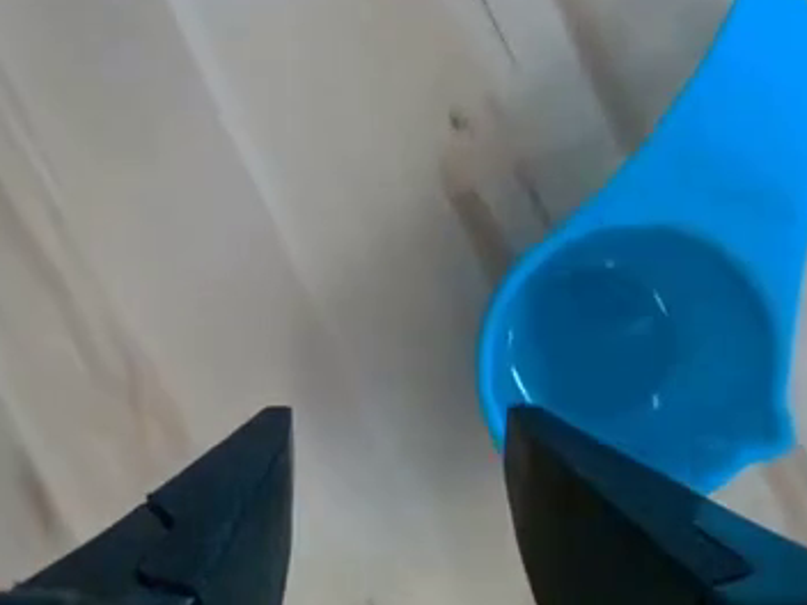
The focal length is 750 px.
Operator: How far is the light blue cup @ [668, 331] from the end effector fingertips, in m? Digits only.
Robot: 0.087
